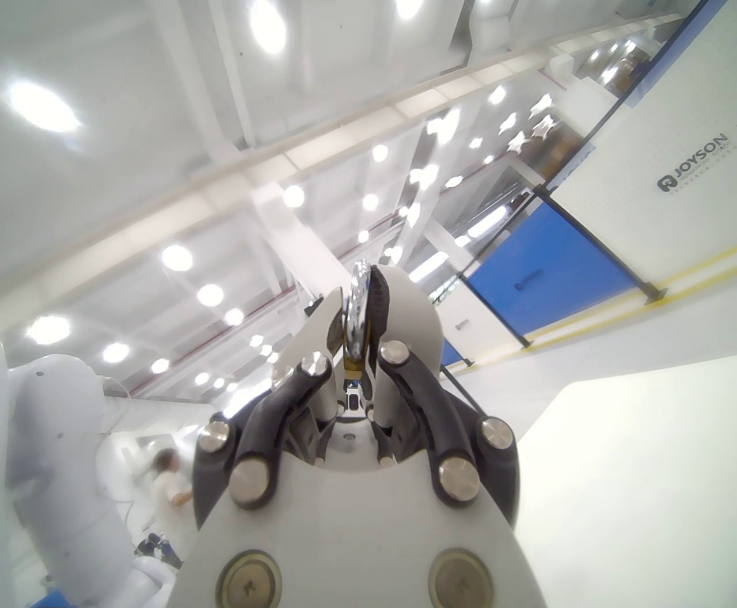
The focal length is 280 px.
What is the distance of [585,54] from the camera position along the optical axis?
5141 millimetres

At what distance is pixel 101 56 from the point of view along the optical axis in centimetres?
214.8

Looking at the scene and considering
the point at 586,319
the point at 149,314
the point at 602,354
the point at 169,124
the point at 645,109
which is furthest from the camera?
the point at 149,314

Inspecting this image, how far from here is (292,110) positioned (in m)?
3.587

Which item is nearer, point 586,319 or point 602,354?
point 602,354

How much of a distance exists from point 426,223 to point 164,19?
550.1cm

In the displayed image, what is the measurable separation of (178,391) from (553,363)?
7.566 m

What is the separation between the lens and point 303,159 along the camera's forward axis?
3.658 metres

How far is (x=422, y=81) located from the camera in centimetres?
443.8

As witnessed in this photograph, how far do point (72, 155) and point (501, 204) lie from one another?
25.906 ft

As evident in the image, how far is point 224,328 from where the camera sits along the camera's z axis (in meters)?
6.119

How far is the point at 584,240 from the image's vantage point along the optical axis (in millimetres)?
2082

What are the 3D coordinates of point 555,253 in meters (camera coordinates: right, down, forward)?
(1.659, -0.349, 2.315)

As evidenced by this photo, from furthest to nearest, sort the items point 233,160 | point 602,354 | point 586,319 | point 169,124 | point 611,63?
point 611,63 → point 233,160 → point 169,124 → point 586,319 → point 602,354

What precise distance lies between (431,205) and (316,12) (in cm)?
410.9

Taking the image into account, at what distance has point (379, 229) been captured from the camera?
21.832 ft

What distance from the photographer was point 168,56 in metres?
2.450

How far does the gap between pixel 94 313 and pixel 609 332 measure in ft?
19.514

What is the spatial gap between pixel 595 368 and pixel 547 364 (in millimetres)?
624

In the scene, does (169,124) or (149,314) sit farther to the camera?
(149,314)

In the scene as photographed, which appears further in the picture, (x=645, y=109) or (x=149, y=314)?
(x=149, y=314)

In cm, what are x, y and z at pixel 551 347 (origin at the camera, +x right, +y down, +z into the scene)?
(182.6, 51.8, 260.6)

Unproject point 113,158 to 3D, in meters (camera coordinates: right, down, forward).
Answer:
(-2.637, -1.442, 2.782)
